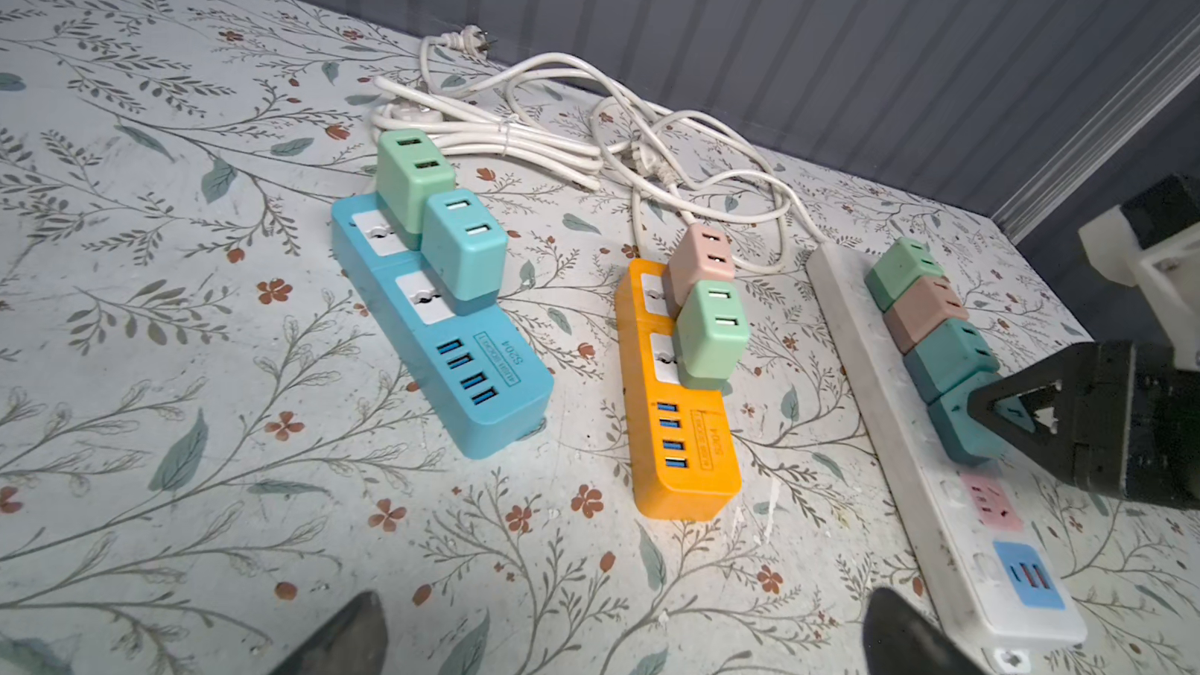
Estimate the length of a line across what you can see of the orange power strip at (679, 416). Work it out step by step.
Real size ≈ 15.3 cm
Edge pixels: (663, 264), (691, 519)
Apparent size = √((691 - 663)² + (519 - 264)²) = 257 px
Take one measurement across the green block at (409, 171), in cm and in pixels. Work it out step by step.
Real size ≈ 4.0 cm
Edge pixels: (386, 204), (431, 141)
Apparent size = √((431 - 386)² + (204 - 141)²) = 77 px
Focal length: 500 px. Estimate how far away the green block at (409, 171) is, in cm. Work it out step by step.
Distance = focal length · real size / apparent size = 500 · 4.0 / 77 = 26.0 cm
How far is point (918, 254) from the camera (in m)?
0.396
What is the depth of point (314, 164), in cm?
33.9
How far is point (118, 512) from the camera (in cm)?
19.1
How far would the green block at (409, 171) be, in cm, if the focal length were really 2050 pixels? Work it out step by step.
Distance = focal length · real size / apparent size = 2050 · 4.0 / 77 = 106.5 cm
